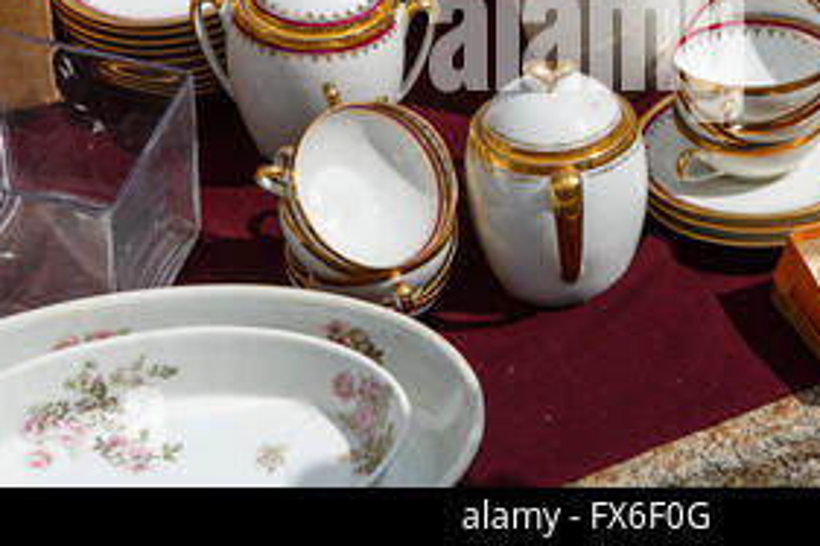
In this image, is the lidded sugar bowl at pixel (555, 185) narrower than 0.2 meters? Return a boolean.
True
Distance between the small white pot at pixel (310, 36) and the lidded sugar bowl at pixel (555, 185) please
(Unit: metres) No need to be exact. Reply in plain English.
Between the small white pot at pixel (310, 36) and the lidded sugar bowl at pixel (555, 185), the distance is 0.2 meters.
